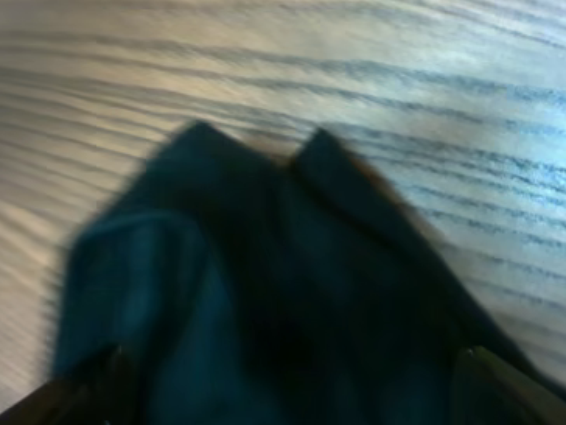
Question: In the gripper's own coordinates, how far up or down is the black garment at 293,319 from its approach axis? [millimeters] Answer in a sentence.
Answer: The up/down offset of the black garment at 293,319 from the tool axis, in the gripper frame, is 37 millimeters down.

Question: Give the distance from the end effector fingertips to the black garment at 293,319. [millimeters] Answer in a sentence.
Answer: The distance from the fingertips to the black garment at 293,319 is 72 millimeters.

